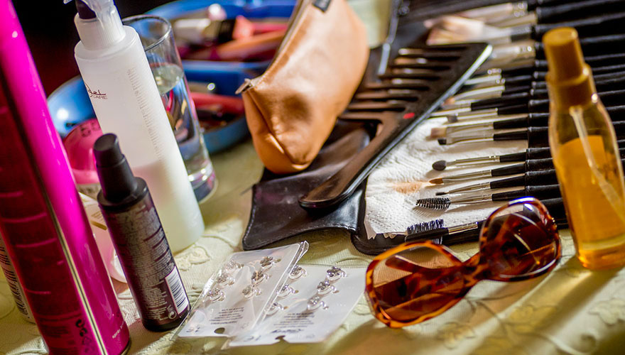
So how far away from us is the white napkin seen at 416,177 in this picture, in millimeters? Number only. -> 699
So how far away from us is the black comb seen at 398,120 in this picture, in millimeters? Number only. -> 755
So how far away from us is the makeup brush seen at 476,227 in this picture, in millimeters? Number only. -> 627
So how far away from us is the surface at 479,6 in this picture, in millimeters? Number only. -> 890
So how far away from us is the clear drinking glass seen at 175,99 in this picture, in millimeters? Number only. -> 722
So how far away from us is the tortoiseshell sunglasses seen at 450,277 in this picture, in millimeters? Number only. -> 587
